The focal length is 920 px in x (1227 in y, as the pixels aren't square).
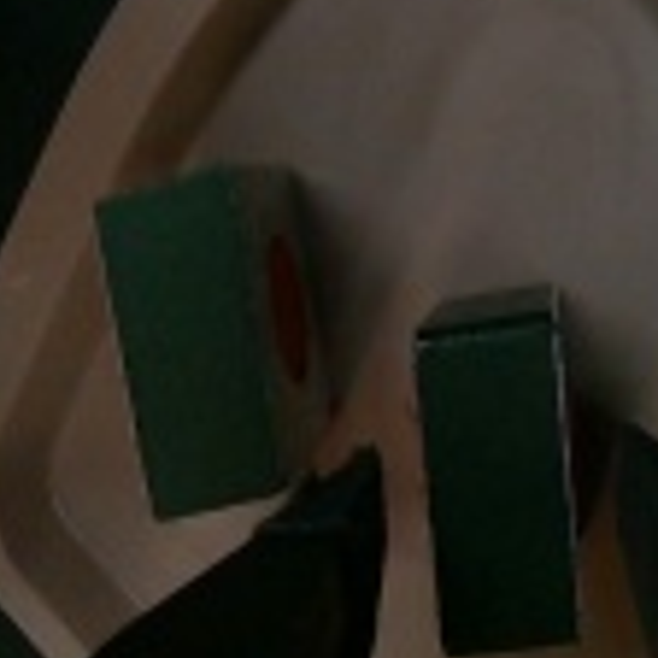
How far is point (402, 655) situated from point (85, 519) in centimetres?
6.8

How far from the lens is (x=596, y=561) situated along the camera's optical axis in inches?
6.84

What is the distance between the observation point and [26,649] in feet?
0.66

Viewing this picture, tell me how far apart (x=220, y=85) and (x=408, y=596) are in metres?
0.08

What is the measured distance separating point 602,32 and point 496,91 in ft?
0.07

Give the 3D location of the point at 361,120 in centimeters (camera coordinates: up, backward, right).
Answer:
(2.9, -17.3, 0.6)

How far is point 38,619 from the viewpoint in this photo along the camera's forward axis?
0.596 feet

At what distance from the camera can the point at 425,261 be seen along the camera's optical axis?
17.4 cm

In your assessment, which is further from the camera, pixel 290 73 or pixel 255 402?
pixel 290 73

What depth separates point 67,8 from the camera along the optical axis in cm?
18.3

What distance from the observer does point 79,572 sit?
0.624 ft

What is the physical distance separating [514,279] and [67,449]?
0.305ft

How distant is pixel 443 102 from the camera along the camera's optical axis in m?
0.17

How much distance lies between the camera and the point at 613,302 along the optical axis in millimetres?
168

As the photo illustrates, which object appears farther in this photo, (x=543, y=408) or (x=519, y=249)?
(x=519, y=249)

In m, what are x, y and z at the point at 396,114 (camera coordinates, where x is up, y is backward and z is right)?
(0.030, -0.172, 0.013)

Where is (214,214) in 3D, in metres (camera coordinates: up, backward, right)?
(0.012, -0.135, -0.016)

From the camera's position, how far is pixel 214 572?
0.343ft

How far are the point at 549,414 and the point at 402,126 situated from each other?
0.06m

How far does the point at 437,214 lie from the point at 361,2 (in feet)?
0.10
